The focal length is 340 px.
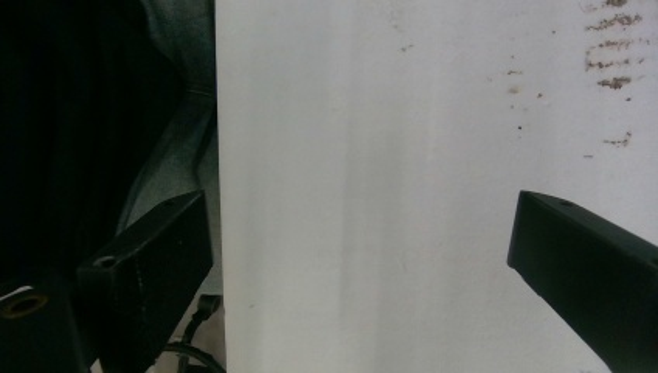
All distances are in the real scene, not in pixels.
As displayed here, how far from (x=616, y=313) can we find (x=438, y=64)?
0.548 feet

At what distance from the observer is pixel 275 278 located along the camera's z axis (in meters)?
0.218

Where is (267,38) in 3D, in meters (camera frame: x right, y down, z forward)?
(-0.039, -0.094, 0.214)

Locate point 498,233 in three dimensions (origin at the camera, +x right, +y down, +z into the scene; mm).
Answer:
(102, 29, 201)

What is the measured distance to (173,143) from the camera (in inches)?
13.00

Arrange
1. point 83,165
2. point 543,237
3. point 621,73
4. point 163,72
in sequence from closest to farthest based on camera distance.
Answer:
point 543,237 < point 621,73 < point 83,165 < point 163,72

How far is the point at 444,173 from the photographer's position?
0.203 meters

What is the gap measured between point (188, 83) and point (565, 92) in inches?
12.96

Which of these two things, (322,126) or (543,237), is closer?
(543,237)

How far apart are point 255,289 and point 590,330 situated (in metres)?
0.185

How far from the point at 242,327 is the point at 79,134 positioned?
20.9 cm

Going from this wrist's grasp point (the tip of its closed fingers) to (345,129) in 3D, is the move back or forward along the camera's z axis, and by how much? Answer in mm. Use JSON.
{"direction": "forward", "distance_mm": 97}

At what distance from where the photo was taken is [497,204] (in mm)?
200

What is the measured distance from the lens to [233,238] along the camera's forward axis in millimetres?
221

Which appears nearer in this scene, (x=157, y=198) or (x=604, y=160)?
(x=604, y=160)

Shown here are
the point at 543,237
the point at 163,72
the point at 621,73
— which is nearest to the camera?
the point at 543,237

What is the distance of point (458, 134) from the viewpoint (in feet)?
0.661

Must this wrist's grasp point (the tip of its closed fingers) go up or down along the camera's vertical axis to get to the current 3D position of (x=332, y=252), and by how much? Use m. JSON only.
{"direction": "down", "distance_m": 0.035}

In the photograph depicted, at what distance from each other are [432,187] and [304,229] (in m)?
0.083

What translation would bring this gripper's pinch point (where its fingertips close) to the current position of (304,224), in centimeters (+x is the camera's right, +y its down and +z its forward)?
(-2.4, 1.8, 10.2)

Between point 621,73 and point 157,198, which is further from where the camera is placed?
point 157,198

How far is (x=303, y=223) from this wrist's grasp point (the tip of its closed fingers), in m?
0.107

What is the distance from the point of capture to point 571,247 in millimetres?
77

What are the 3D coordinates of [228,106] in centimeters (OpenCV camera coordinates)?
(-6.4, -5.1, 21.8)

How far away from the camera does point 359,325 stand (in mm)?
213

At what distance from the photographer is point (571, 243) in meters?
0.076

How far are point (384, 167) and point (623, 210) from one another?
138 millimetres
